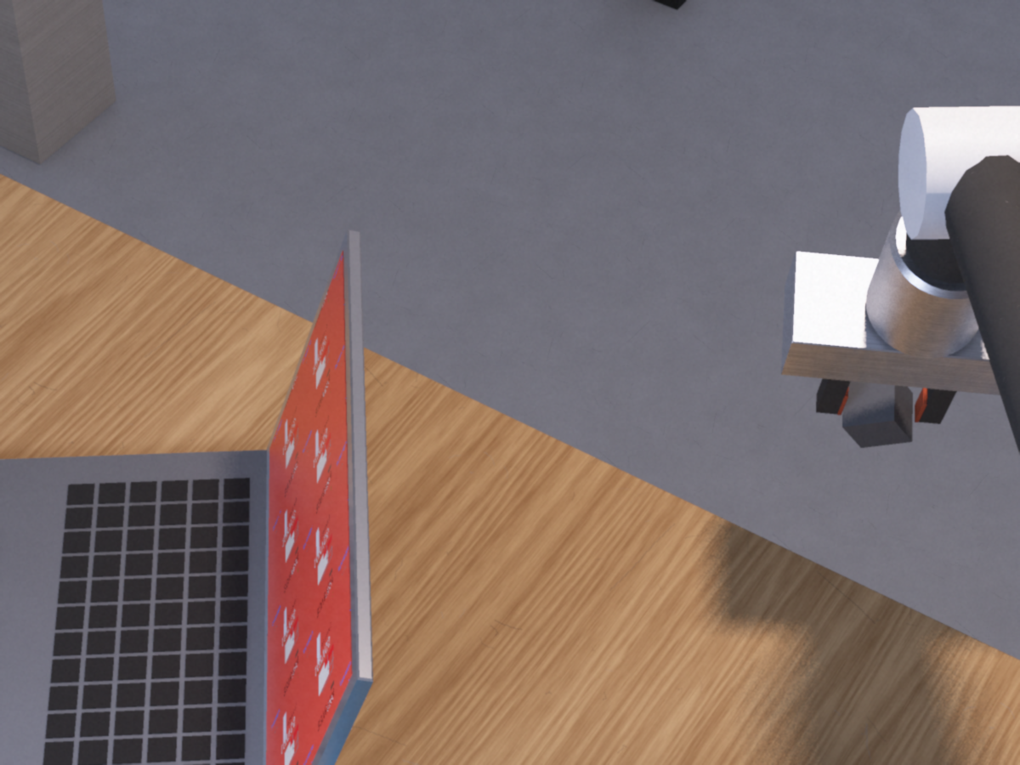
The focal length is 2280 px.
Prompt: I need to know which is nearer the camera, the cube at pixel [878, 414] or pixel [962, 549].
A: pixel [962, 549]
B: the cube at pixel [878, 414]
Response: B

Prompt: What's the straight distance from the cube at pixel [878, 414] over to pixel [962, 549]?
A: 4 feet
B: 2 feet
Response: A

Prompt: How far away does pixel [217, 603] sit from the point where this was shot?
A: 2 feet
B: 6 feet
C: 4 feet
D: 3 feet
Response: C

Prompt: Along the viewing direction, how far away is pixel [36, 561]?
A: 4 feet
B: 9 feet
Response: A

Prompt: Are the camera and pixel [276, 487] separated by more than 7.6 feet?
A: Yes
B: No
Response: B

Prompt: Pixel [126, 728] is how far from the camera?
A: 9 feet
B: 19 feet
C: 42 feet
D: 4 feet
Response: D

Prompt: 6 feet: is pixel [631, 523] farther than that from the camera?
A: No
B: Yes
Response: A

